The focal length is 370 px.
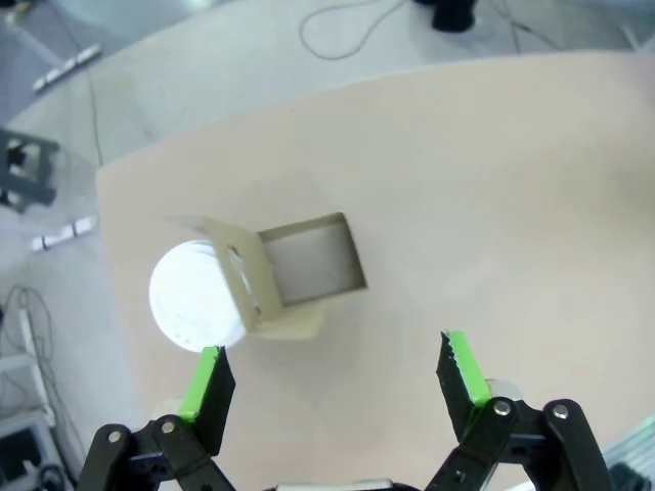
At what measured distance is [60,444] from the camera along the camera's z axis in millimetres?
1360

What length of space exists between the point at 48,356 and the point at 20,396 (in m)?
0.382

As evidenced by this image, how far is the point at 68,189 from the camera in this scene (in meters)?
1.450

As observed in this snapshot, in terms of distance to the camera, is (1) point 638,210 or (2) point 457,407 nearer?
(2) point 457,407

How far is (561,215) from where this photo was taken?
1.415 ft

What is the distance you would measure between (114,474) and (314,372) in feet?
1.260

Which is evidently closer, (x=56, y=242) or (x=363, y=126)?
(x=363, y=126)

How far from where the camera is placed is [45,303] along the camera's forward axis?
4.633ft

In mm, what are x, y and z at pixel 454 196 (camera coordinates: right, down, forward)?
(161, -68, 446)

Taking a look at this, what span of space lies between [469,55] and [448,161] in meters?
1.205

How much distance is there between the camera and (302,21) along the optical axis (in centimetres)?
142.1

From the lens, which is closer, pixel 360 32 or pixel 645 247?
pixel 645 247

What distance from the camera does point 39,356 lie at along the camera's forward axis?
139.6cm

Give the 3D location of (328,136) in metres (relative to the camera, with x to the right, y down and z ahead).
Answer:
(0.001, -0.148, 0.464)

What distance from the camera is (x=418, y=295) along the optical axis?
1.448 ft

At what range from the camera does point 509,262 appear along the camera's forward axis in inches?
17.09

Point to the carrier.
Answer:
(251,292)

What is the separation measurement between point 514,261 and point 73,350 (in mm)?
1746
